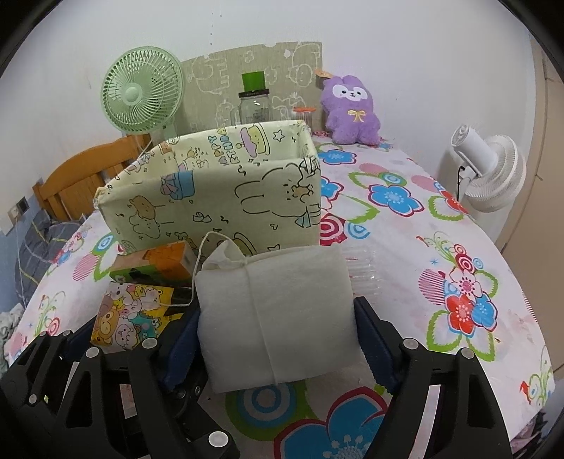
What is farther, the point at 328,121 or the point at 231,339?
the point at 328,121

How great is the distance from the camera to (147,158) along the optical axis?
21.0 centimetres

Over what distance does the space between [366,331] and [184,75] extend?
0.705m

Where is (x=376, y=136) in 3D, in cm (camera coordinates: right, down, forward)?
(22.8, -24.9, 43.7)

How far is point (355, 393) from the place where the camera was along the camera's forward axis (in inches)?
4.11

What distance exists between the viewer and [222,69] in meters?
0.445

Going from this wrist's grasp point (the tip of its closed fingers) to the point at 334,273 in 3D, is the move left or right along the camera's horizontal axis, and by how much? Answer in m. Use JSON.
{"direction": "right", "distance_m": 0.025}

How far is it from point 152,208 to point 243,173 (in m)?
0.080

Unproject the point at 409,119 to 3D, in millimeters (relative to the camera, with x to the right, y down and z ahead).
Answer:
(405, -382, 513)

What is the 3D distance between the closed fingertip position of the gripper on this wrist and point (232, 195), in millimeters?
75

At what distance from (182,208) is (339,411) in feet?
0.565

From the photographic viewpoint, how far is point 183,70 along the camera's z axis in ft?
1.422

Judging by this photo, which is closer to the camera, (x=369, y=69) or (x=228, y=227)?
(x=228, y=227)

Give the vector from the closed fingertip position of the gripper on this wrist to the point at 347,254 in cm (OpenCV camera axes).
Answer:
(6.0, -2.5, 6.5)

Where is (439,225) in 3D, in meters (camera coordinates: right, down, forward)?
(0.194, -0.021, 0.213)

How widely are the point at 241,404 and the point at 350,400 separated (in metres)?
0.067

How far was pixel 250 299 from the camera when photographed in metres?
0.096

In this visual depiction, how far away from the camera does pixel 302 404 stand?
10.4cm

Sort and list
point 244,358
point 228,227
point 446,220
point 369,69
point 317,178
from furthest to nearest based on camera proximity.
point 369,69 → point 446,220 → point 228,227 → point 317,178 → point 244,358

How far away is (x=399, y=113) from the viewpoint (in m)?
0.505

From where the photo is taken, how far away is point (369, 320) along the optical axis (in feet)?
0.282

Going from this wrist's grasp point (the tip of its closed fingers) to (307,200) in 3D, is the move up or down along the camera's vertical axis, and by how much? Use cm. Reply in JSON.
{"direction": "up", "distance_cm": 6.3}

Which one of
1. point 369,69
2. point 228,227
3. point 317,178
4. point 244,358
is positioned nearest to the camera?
point 244,358

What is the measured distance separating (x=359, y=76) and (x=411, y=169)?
1.133 ft

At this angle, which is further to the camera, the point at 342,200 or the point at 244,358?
the point at 342,200

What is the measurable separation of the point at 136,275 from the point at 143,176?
0.424 ft

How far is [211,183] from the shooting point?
131 millimetres
